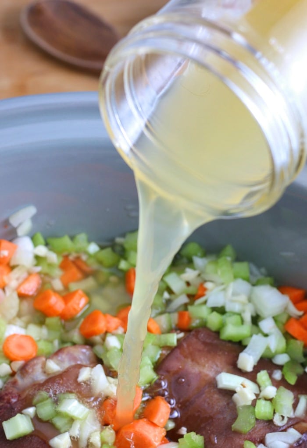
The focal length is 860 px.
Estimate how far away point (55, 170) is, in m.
0.416
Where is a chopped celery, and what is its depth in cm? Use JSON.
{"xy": [73, 409], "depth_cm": 36.8}
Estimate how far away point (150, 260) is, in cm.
34.9
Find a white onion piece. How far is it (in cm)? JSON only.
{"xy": [268, 300], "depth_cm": 41.9}
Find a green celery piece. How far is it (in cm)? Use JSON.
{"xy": [234, 332], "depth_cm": 40.6}
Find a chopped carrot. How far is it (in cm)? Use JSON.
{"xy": [111, 408], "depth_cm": 37.8}
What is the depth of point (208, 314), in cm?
41.7
